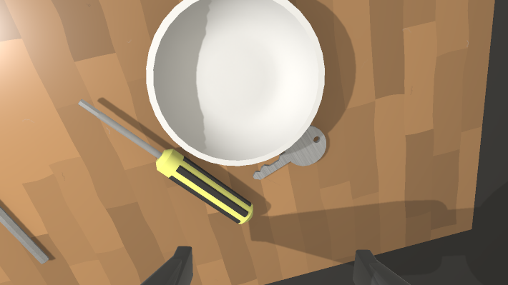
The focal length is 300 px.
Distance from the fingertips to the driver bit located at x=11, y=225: 0.15 m.
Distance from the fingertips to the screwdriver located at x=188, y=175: 0.06 m.
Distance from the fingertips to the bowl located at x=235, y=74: 0.10 m.
